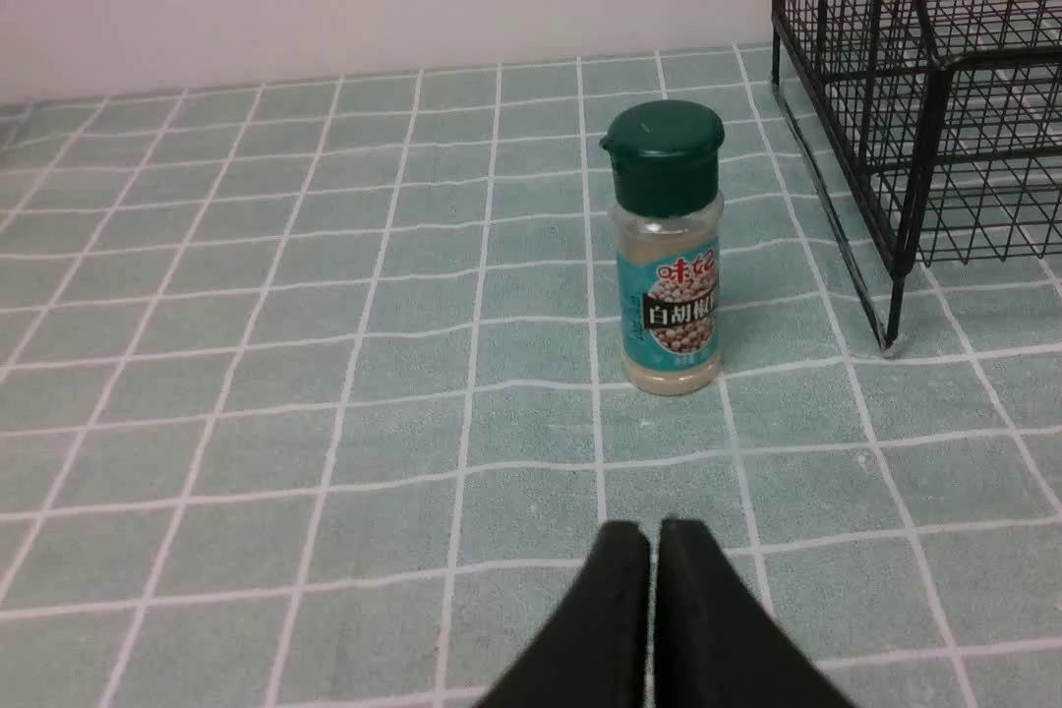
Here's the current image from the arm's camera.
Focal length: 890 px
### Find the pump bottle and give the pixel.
This image doesn't seem to have a pump bottle in it.

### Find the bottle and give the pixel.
<668, 245>

